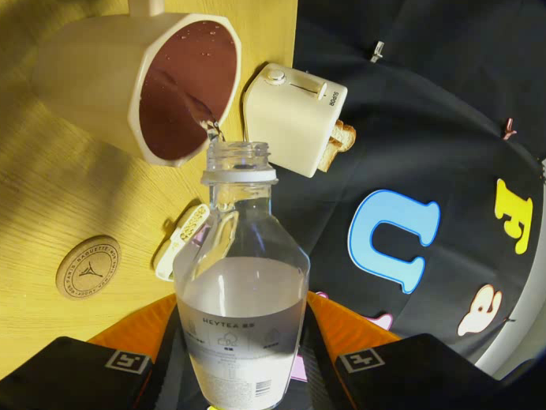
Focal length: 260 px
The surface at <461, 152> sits 81.7 cm from the camera.
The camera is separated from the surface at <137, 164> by 23.0 cm.
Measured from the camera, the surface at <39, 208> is 12.7 cm away.
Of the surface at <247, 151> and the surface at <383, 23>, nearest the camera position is the surface at <247, 151>.
